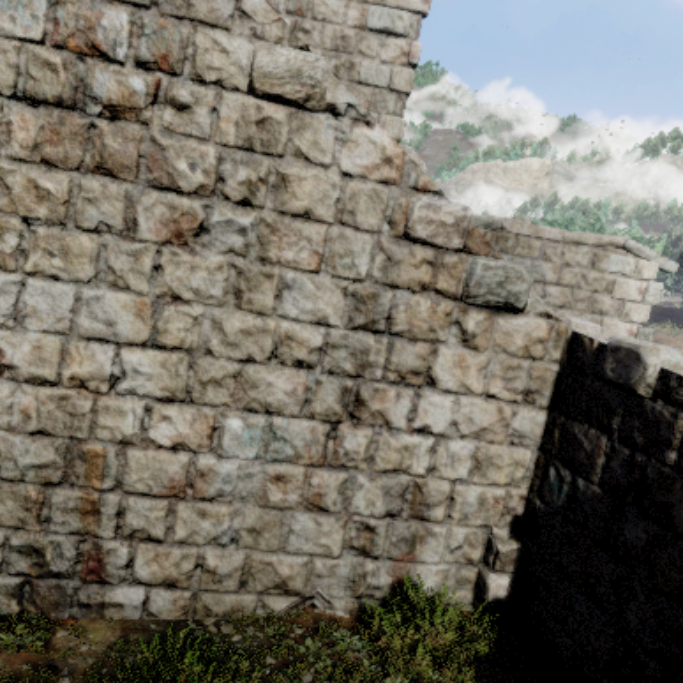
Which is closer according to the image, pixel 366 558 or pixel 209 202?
pixel 209 202

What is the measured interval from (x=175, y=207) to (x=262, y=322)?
50.9 inches

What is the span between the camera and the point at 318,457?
18.6ft

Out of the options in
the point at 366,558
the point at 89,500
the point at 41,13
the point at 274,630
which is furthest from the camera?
the point at 366,558

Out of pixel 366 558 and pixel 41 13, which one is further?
pixel 366 558

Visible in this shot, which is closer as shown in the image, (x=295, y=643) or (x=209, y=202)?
(x=209, y=202)

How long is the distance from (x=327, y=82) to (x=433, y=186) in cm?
138

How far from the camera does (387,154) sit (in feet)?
17.7

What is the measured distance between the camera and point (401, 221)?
18.2ft

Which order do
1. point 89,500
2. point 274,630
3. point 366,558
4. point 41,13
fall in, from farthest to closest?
point 366,558 → point 274,630 → point 89,500 → point 41,13

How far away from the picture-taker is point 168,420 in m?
5.23

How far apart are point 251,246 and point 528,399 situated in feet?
11.0

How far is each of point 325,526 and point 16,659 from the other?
3.01 meters

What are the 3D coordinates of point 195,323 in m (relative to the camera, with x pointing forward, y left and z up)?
(5.17, 1.37, 0.16)

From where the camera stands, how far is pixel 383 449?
5.84m

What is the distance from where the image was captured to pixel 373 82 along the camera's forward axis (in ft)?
31.9

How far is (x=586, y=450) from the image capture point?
5.59 meters

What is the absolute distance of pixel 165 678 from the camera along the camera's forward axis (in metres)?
4.40

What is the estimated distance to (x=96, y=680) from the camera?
4477mm

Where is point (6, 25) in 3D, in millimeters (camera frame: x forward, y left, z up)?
(4483, 2736, 2570)

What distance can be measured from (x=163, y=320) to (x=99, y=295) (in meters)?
0.59

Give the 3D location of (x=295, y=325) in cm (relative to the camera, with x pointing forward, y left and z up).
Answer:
(541, 45, 15)

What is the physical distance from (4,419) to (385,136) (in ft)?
14.3
